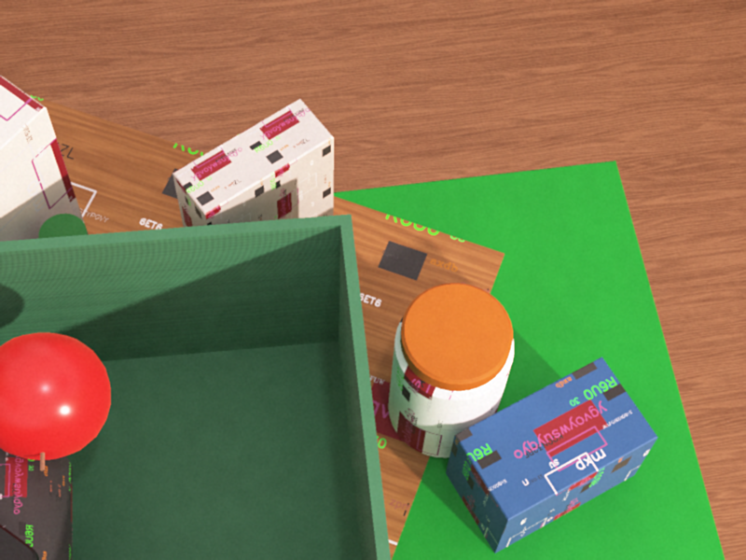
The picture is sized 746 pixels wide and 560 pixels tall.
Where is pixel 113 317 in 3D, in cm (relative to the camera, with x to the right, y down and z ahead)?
(-17.1, 2.5, 87.1)

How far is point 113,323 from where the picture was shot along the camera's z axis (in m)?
0.878

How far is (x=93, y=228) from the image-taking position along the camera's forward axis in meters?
0.982

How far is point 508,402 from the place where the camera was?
92.8 cm

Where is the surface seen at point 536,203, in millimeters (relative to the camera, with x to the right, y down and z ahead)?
(125, -59, 1004)

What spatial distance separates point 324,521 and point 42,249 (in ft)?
0.861

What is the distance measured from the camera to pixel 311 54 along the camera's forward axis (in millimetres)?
2208

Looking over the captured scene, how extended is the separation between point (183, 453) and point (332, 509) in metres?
0.109

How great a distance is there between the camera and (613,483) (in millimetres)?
889

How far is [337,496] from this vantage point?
890 mm

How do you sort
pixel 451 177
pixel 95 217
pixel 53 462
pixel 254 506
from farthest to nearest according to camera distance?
1. pixel 451 177
2. pixel 95 217
3. pixel 254 506
4. pixel 53 462

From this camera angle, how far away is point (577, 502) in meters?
0.881

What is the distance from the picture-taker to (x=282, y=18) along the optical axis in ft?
7.353

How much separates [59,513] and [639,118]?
157.2cm

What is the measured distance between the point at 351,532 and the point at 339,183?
1258mm

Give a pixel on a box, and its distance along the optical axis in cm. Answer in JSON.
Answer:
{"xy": [548, 454], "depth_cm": 83.2}

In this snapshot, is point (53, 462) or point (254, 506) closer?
point (53, 462)

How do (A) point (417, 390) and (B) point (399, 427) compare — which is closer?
(A) point (417, 390)
